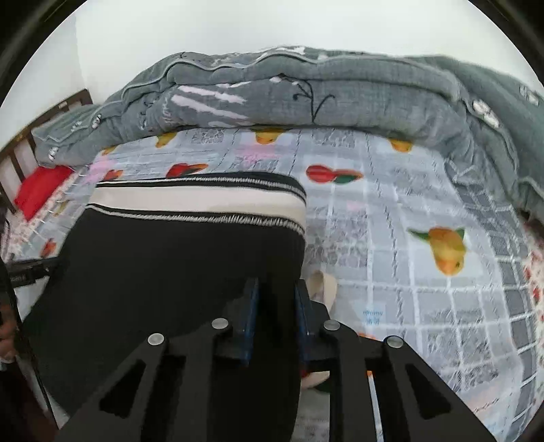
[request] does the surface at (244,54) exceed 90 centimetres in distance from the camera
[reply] no
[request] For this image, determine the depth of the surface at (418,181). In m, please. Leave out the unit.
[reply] 0.260
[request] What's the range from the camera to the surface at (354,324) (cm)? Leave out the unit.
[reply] 13.7
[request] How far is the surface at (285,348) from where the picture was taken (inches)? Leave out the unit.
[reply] 3.9
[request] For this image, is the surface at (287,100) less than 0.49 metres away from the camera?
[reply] yes
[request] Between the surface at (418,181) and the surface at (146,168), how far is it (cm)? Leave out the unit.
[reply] 49.6
